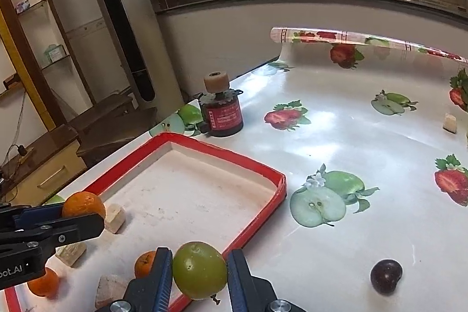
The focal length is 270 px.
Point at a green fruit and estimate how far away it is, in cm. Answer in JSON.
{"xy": [199, 267], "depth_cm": 11.8}
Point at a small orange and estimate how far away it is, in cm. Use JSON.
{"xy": [45, 285], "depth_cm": 23.4}
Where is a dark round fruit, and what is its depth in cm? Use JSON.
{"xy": [387, 271], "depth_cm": 16.2}
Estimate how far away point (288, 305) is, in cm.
7.8
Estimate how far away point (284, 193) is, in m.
0.256
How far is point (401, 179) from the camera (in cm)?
24.1
